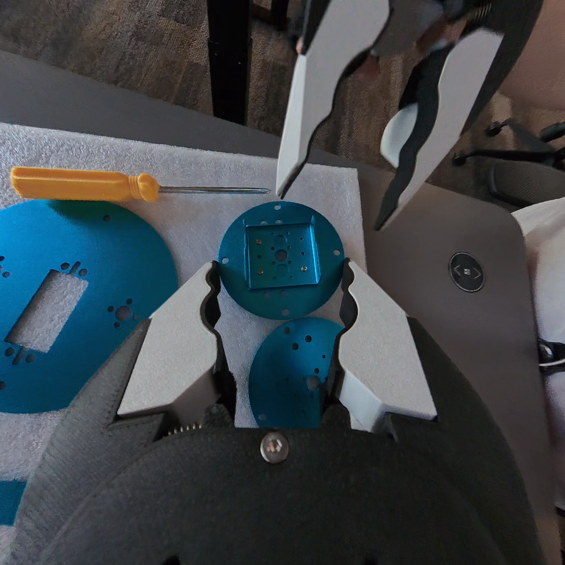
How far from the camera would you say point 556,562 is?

About 153 millimeters

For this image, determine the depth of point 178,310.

About 94 millimeters

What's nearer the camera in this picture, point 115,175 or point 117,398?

Point 117,398

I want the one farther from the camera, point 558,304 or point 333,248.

Point 558,304

